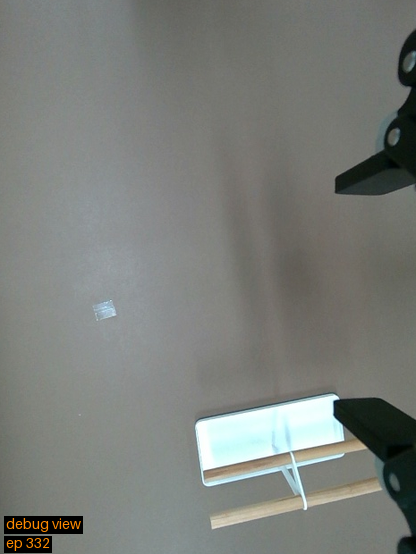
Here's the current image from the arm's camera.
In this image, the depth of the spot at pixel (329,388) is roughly 57.4 centimeters.
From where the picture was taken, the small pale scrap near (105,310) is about 52.3 centimeters away.
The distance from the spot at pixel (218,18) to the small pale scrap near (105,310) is 48.0 centimeters.
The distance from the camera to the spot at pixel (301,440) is 56.9 centimeters.
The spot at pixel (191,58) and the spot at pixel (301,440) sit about 63.1 centimeters from each other.
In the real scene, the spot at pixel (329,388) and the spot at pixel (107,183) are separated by 48.2 centimeters, point to point.
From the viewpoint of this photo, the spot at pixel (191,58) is 52.1 centimeters away.
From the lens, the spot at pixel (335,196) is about 56.0 centimeters away.
